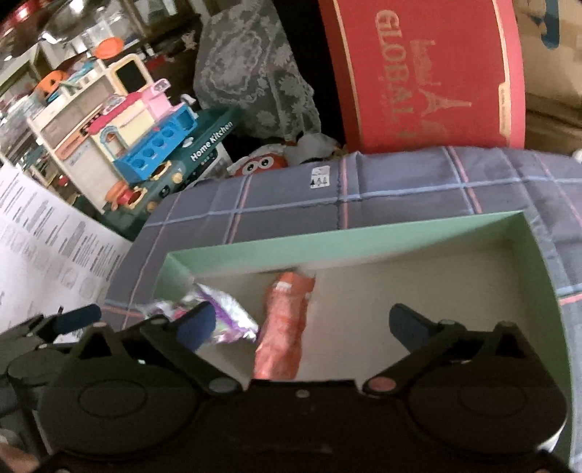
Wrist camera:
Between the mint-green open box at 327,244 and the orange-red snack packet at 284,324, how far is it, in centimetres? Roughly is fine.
Roughly 8cm.

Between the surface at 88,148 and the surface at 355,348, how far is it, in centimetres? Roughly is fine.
Roughly 88cm.

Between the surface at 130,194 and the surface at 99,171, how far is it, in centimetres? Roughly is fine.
Roughly 18cm.

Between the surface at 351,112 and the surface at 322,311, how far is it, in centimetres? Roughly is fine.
Roughly 36cm.

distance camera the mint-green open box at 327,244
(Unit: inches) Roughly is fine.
Roughly 10in.

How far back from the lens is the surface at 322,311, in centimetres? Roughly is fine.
Roughly 25cm.

